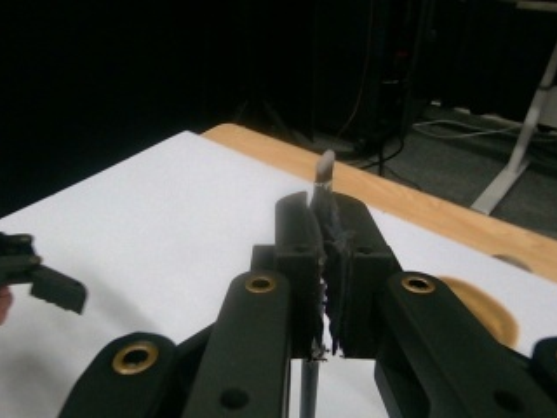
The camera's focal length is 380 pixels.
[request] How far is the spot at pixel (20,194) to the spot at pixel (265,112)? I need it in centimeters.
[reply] around 99.3 cm
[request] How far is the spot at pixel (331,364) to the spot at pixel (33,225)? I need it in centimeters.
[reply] around 42.0 cm
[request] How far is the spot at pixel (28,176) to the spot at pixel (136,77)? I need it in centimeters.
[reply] around 46.0 cm
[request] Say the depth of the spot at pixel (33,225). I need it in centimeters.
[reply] around 49.6 cm
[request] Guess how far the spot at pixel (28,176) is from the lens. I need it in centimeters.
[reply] around 106.9 cm
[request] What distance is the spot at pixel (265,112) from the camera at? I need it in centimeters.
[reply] around 168.2 cm
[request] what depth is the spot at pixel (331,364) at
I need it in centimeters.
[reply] around 32.8 cm
